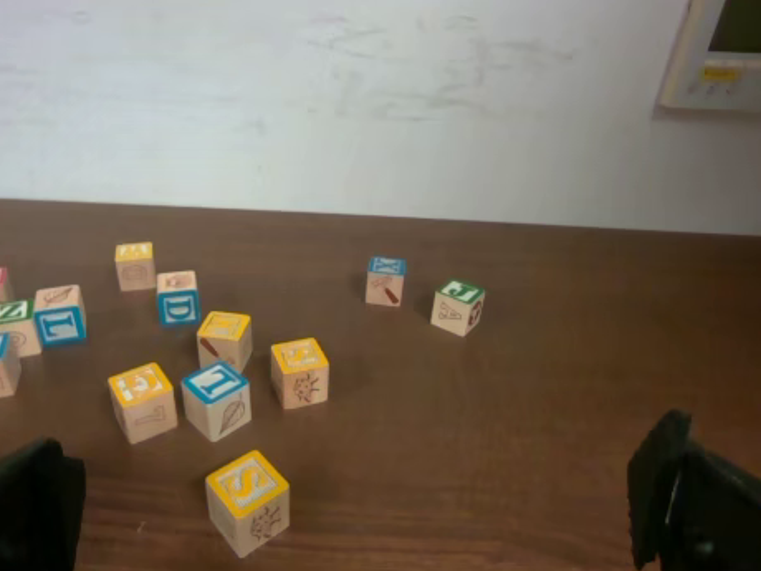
If you spun the picture half a turn, which of the yellow-faced cube at 247,487 or the yellow cube at 225,333 would sit lower in the frame? Format: JSON

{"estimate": "the yellow cube"}

A crop window starts centred on the image; to bring it closer to the yellow-faced cube at 247,487, should it slide left or right? Format: JSON

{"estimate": "left"}

